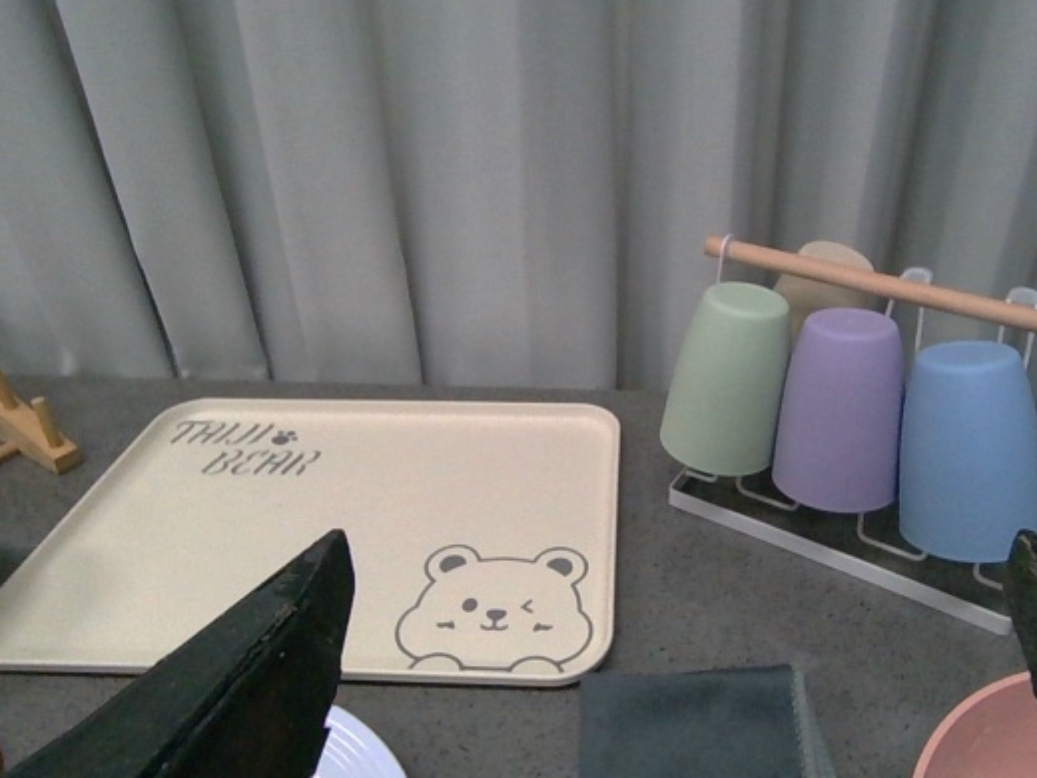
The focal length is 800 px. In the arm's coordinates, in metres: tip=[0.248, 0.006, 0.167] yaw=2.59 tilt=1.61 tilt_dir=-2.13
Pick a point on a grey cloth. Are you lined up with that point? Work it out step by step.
Grey cloth: at (696, 757)
Going straight down, the gripper lands: below the picture
Offset right in the picture ≈ 0.033 m
Offset up in the picture ≈ 0.176 m
Picture right, in the arm's axes = (cos(yaw), sin(yaw)) = (cos(2.59), sin(2.59)) = (-0.852, 0.524)
Picture up, in the arm's axes = (-sin(yaw), cos(yaw)) = (-0.524, -0.852)
Move = offset right × picture right + offset up × picture up = 0.033 × (-0.852, 0.524) + 0.176 × (-0.524, -0.852) = (-0.120, -0.133) m
Goal = tip + move = (0.248, 0.006) + (-0.120, -0.133) = (0.128, -0.127) m
Length of the move = √((-0.120)² + (-0.133)²) = 0.179 m
Lined up (within 0.02 m)? 0.179 ≥ 0.02, so no
